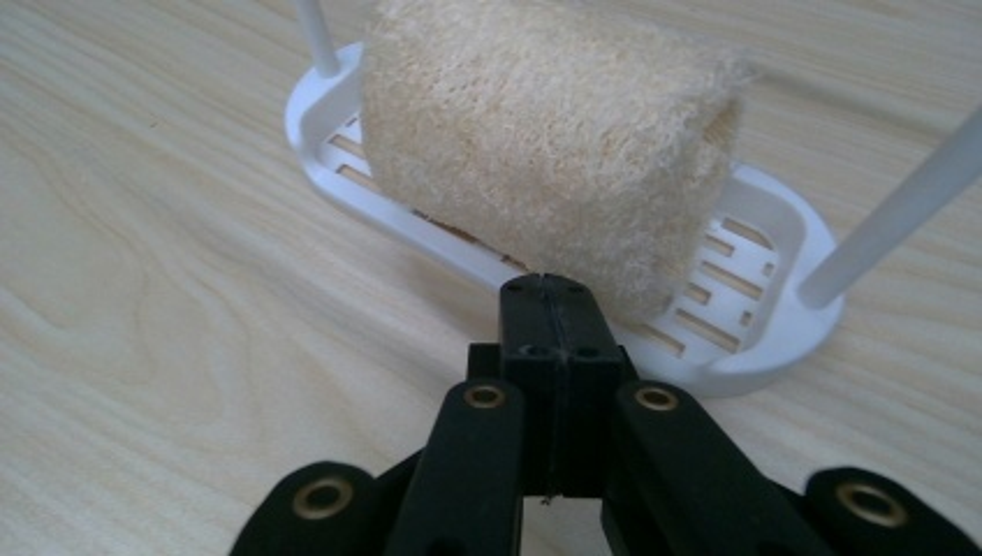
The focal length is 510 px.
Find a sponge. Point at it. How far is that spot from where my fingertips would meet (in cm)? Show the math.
Where the fingertips would meet: at (530, 307), depth ≈ 11.2 cm
Sponge: at (550, 110), depth ≈ 9.2 cm
Forward = object depth − fingertip depth = 9.2 − 11.2 = -2.0 cm
Right of the fingertips ≈ 0.2 cm
Down from the fingertips ≈ -3.7 cm
Distance = √(forward² + right² + down²) = √((-2.0)² + 0.2² + (-3.7)²) = 4.2 cm
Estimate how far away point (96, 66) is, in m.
0.19
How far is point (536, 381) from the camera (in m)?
0.07
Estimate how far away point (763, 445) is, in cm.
11.7
